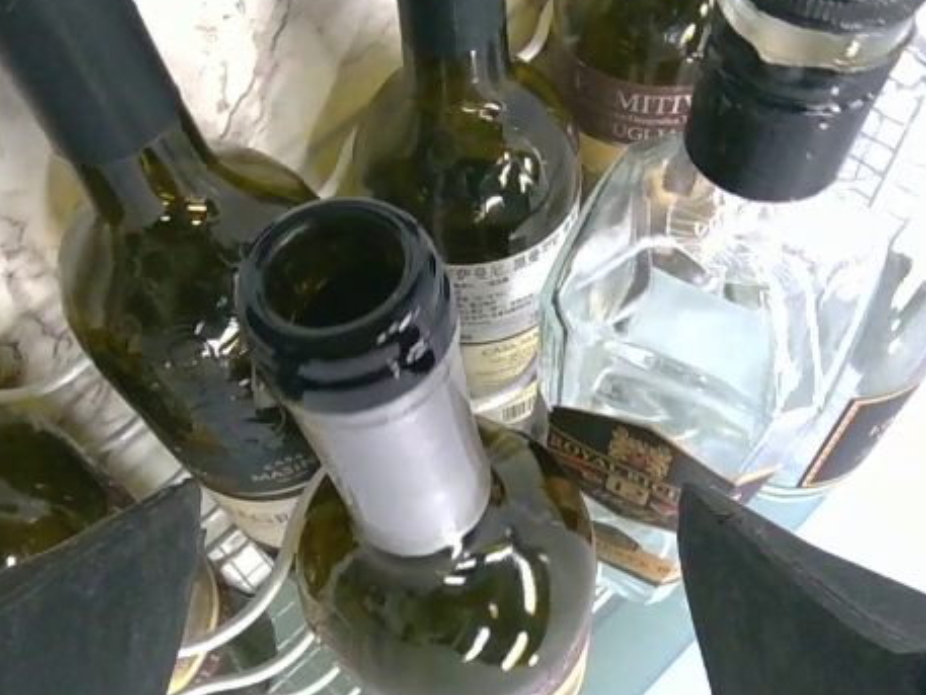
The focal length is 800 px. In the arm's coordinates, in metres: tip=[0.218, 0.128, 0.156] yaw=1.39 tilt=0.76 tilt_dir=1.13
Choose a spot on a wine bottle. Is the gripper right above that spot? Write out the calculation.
Wine bottle: at (440, 537)
Spot straight below the gripper: (441, 501)
Error right in the image ≈ -0.004 m
Error up in the image ≈ -0.005 m
Image right, in the arm's axes = (cos(yaw), sin(yaw)) = (cos(1.39), sin(1.39)) = (0.180, 0.984)
Image up, in the arm's axes = (-sin(yaw), cos(yaw)) = (-0.984, 0.180)
Move = error right * image right + error up * image up = -0.004 * (0.180, 0.984) + (-0.005) * (-0.984, 0.180) = (0.004, -0.005) m
Target = tip + move = (0.218, 0.128) + (0.004, -0.005) = (0.222, 0.123) m
Distance to move = sqrt(0.004^2 + (-0.005)^2) = 0.006 m
Lined up (within 0.02 m)? 0.006 < 0.02, so yes
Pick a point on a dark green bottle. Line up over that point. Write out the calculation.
Dark green bottle: at (463, 142)
Spot straight below the gripper: (441, 501)
Error right in the image ≈ 0.083 m
Error up in the image ≈ -0.021 m (measured parallel to the ground, though from here the point appears above the landing spot)
Image right, in the arm's axes = (cos(yaw), sin(yaw)) = (cos(1.39), sin(1.39)) = (0.180, 0.984)
Image up, in the arm's axes = (-sin(yaw), cos(yaw)) = (-0.984, 0.180)
Move = error right * image right + error up * image up = 0.083 * (0.180, 0.984) + (-0.021) * (-0.984, 0.180) = (0.036, 0.078) m
Target = tip + move = (0.218, 0.128) + (0.036, 0.078) = (0.254, 0.206) m
Distance to move = sqrt(0.036^2 + 0.078^2) = 0.086 m
Already lined up (within 0.02 m)? 0.086 >= 0.02, so no
